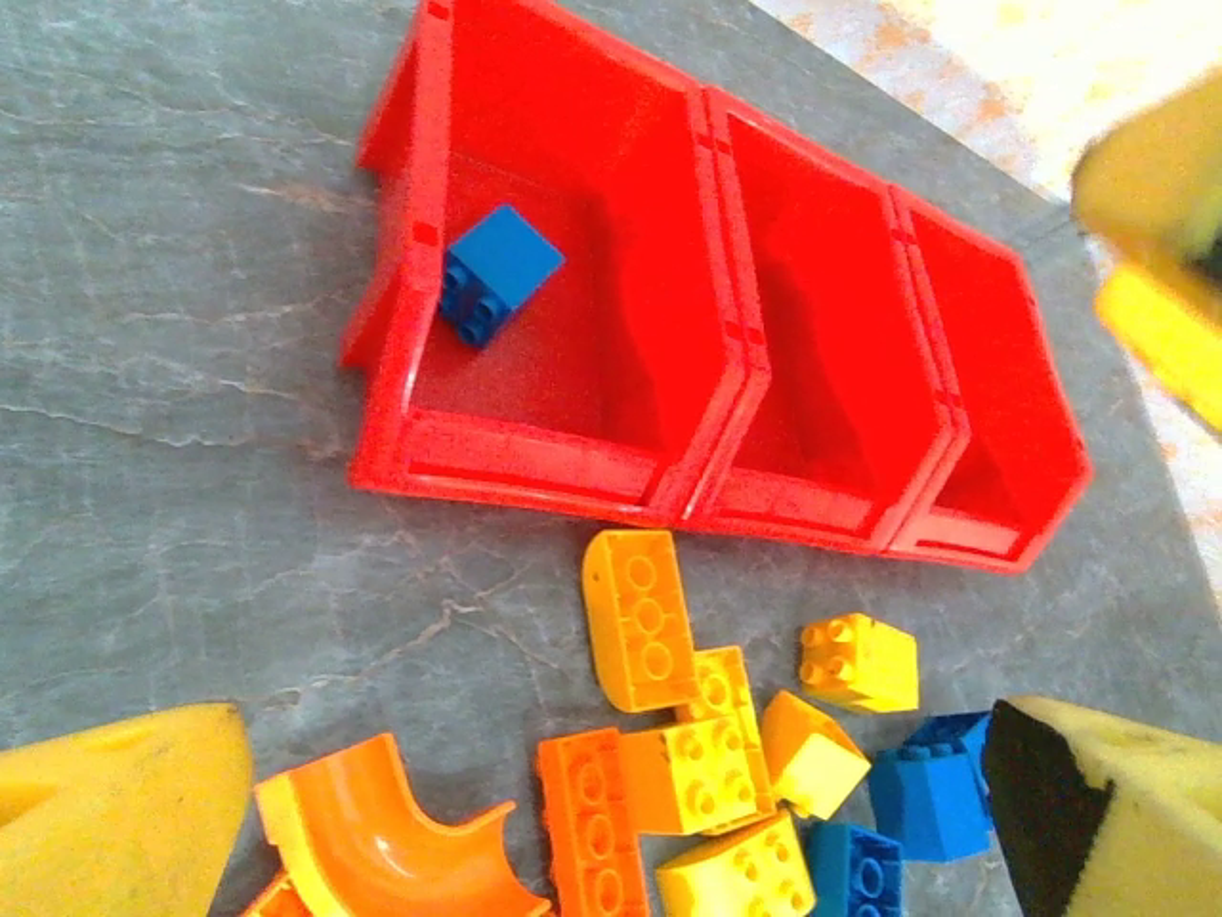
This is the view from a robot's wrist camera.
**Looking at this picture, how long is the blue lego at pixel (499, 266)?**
4.8 cm

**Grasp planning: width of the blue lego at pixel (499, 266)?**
3.2 cm

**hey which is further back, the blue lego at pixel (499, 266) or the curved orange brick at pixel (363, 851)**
The blue lego

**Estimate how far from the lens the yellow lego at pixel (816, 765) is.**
28.7 cm

